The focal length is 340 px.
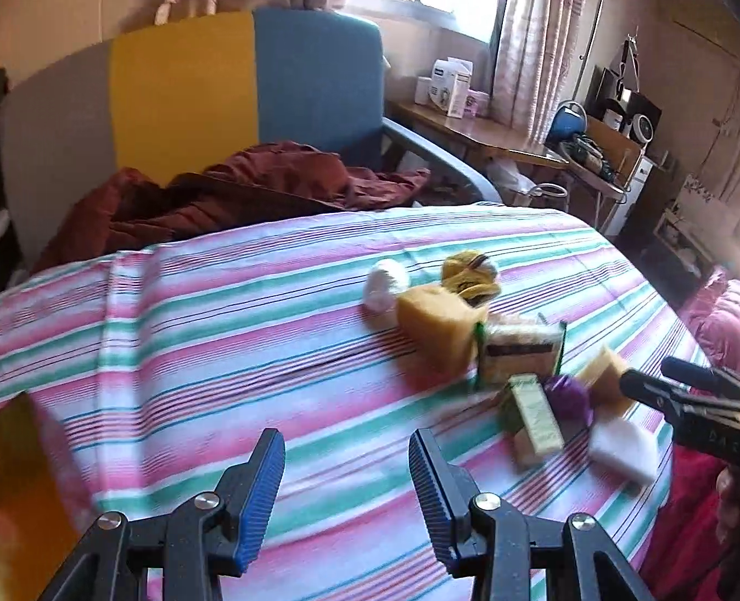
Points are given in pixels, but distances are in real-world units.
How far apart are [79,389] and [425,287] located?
33.2 cm

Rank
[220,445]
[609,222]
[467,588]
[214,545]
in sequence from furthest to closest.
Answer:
[609,222]
[220,445]
[467,588]
[214,545]

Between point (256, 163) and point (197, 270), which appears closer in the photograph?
point (197, 270)

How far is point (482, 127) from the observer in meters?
1.09

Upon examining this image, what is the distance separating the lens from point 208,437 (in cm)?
20.7

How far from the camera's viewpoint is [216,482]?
18.5cm

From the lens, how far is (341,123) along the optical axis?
2.818ft

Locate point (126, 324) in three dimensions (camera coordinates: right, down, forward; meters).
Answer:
(-0.241, 0.016, 0.273)

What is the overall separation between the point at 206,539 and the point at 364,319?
270mm

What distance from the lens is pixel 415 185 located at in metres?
0.63

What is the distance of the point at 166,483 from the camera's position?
17.6 centimetres

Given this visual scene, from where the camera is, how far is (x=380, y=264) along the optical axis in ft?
1.11

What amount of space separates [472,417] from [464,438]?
0.070ft

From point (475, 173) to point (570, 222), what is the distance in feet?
0.81

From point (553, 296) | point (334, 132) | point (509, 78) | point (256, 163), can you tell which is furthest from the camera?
point (509, 78)

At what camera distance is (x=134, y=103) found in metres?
0.57

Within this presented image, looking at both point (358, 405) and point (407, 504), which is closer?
point (407, 504)

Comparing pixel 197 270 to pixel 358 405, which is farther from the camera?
pixel 197 270

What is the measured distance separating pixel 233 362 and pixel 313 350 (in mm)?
69

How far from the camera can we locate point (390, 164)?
1.29m

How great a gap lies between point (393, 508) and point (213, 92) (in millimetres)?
904

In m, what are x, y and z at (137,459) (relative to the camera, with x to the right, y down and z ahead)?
(-0.173, 0.113, 0.187)

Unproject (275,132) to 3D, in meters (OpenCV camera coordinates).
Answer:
(-0.236, -0.453, 0.791)
